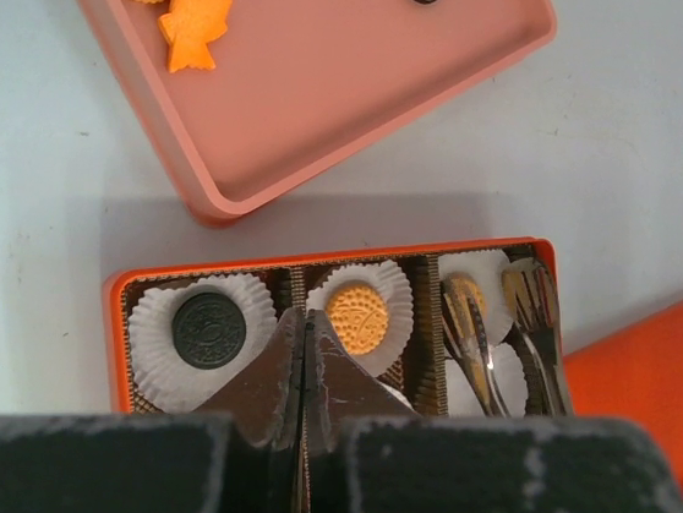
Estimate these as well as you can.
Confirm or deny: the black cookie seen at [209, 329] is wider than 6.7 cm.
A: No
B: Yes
A
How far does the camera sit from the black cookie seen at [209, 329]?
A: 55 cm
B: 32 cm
B
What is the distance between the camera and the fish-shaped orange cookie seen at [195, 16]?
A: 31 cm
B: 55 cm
A
